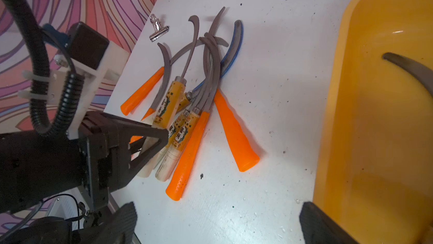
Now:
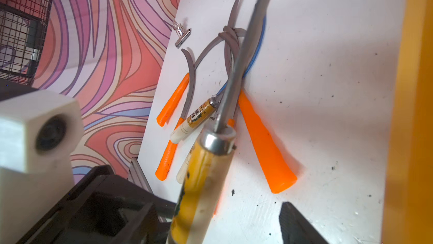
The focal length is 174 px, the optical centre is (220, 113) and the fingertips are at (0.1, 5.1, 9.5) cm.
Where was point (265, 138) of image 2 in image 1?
[236, 128]
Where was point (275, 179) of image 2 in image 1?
[242, 160]
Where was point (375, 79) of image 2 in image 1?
[315, 93]
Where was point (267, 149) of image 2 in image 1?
[237, 137]
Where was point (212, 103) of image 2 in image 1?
[189, 97]
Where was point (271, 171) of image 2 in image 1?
[239, 154]
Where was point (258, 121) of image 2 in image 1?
[230, 115]
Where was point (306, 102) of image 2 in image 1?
[269, 104]
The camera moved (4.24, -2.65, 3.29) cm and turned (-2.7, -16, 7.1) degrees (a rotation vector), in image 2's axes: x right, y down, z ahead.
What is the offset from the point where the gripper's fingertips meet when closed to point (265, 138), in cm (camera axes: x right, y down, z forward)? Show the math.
In image 1: (236, 128)
Lens distortion: small
Corrected for the turn = (236, 128) rotated by (2.7, 16, -7.1) degrees = (289, 115)
Disparity in x = 289 - 265 = 24 px
Pixels from centre = 289 - 220 = 69 px
Depth = (focal length · move right - pixels from centre · move ahead) / disparity = (174 · 4.24 - 69 · 3.29) / 24 = (737.76 - 227.01) / 24 = 510.75 / 24 = 21.3 cm
Right of the camera ≈ 5.6 cm
Down from the camera ≈ 2.9 cm
Offset = (right, down, depth) - fingertips = (5.6, 2.9, 21.3) - (0.1, 5.1, 9.5) = (5.5, -2.2, 11.8) cm
If I closed now, would that point be between the fingertips? no
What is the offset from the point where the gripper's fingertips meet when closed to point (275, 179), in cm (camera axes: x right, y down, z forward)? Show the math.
In image 1: (242, 160)
Lens distortion: small
Corrected for the turn = (242, 160) rotated by (2.7, 16, -7.1) degrees = (300, 148)
Disparity in y = 148 - 179 = -31 px
Pixels from centre = 148 - 113 = 35 px
Depth = (focal length · move down - pixels from centre · move ahead) / disparity = (174 · (-2.65) - 35 · 3.29) / (-31) = (-461.1 - 115.15) / (-31) = -576.25 / (-31) = 18.6 cm
Right of the camera ≈ 5.9 cm
Down from the camera ≈ 6.6 cm
Offset = (right, down, depth) - fingertips = (5.9, 6.6, 18.6) - (0.1, 5.1, 9.5) = (5.8, 1.5, 9.1) cm
If I closed now, would that point be between the fingertips? no
